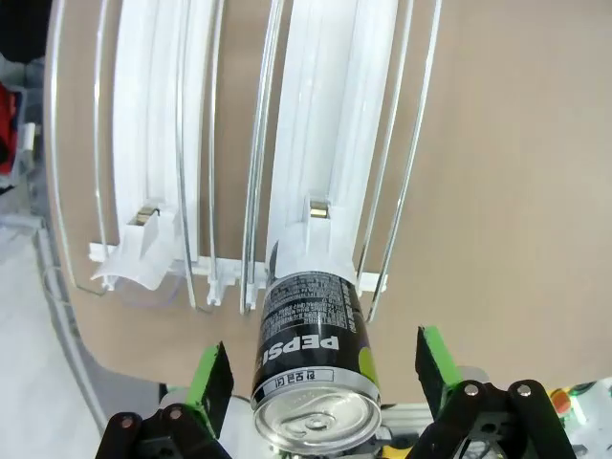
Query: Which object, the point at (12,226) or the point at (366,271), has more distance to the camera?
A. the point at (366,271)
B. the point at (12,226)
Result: B
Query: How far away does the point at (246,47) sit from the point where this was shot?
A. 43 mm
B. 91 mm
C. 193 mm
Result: C
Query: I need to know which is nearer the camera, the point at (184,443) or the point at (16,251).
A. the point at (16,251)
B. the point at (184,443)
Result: B
